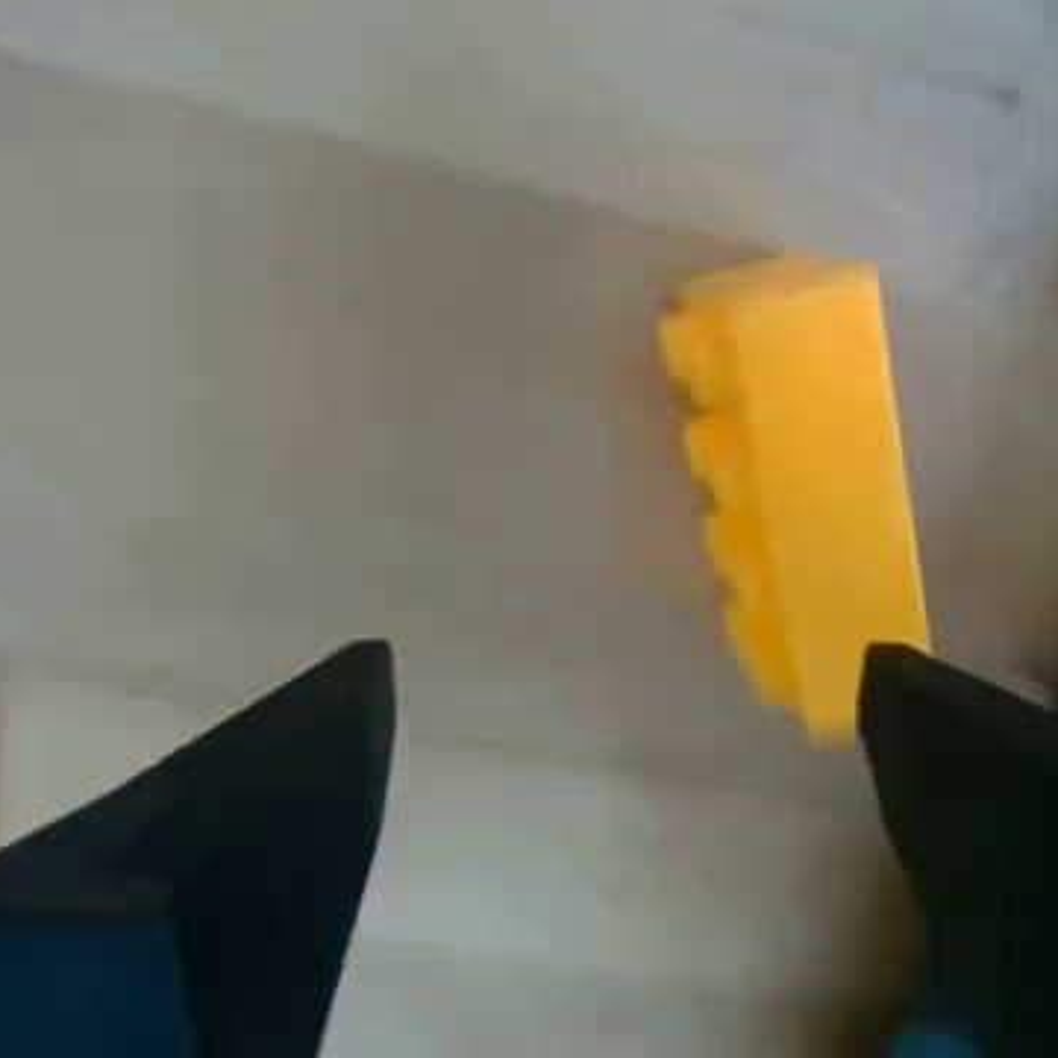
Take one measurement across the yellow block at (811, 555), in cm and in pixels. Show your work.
Real size ~ 6.8 cm
Opposite edges: (760, 263), (844, 743)
Size in the image = sqrt((844 - 760)**2 + (743 - 263)**2) = 487 px
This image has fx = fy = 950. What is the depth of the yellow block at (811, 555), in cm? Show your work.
Depth = focal length * real size / size in the image = 950 * 6.8 / 487 = 13.3 cm
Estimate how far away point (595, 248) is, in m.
0.143
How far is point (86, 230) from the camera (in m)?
0.140
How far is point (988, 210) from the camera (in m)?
0.144
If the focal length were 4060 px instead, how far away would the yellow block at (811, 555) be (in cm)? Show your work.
Depth = focal length * real size / size in the image = 4060 * 6.8 / 487 = 56.7 cm
